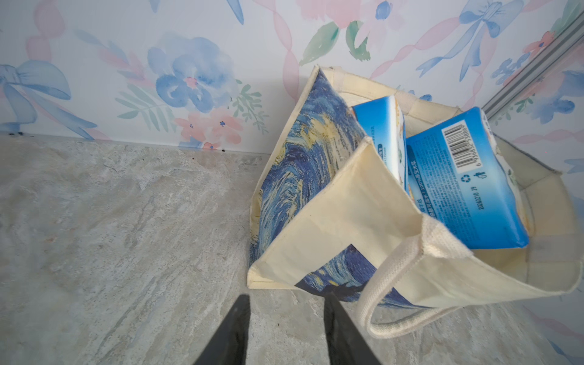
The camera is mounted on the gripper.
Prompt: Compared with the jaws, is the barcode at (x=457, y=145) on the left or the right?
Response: right

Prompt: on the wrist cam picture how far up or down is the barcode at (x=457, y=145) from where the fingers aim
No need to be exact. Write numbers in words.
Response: up three centimetres

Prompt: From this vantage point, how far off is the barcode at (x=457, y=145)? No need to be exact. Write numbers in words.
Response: twenty centimetres

